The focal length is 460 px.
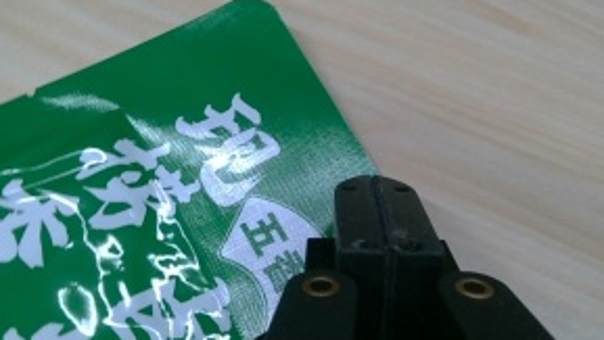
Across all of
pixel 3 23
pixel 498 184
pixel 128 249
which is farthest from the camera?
pixel 3 23

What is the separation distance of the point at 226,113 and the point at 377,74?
0.166 ft

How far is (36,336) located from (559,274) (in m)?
0.118

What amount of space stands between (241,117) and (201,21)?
4.6 centimetres

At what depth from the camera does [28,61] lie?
5.40 inches

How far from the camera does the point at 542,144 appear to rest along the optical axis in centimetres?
12.8

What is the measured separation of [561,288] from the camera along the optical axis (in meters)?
0.109

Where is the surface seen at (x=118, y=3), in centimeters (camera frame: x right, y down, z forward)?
(-5.9, -5.3, 14.9)

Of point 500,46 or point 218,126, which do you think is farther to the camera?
point 500,46

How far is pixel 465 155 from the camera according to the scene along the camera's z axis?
12.6cm

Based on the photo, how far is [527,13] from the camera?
15.2cm

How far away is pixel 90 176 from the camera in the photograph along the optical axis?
10.2 cm

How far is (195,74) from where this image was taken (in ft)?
0.400

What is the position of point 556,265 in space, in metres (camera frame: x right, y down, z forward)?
(0.065, 0.025, 0.112)

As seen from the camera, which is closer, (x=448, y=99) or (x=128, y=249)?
(x=128, y=249)

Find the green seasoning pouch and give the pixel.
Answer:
[90, 274]

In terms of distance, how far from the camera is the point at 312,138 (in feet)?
0.367
